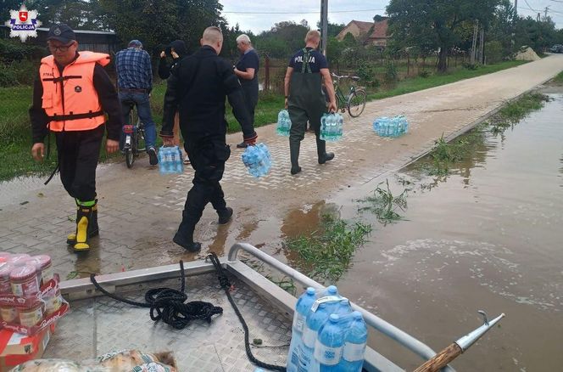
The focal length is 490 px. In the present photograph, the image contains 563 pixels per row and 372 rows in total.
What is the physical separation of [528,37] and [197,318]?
3208 inches

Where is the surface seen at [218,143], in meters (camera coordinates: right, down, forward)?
(-0.62, -0.42, 4.83)

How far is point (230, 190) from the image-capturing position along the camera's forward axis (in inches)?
270

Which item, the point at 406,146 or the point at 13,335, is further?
the point at 406,146

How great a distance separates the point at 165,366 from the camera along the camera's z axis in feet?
7.48

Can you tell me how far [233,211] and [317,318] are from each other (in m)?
3.82

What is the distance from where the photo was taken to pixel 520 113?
14.4 meters

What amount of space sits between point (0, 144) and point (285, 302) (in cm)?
819

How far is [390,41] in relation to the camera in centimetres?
4375

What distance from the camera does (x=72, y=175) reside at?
15.6 feet

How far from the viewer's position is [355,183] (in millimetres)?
7336

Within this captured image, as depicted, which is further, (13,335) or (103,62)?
(103,62)

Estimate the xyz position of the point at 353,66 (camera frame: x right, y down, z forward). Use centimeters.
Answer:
(446, -733, 3038)

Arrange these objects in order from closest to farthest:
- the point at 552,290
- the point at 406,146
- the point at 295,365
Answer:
the point at 295,365 → the point at 552,290 → the point at 406,146

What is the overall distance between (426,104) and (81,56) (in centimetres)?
1451

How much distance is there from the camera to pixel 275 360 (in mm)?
2645

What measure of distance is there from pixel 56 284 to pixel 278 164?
5726 millimetres

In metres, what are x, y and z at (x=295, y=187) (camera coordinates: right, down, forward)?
(0.20, 0.02, 7.04)

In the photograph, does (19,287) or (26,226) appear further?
(26,226)

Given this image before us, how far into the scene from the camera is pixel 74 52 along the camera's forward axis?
4453mm

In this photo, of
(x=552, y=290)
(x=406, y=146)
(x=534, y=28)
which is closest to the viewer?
(x=552, y=290)

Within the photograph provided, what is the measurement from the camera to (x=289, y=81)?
7719mm

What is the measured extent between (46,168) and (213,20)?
2754 cm
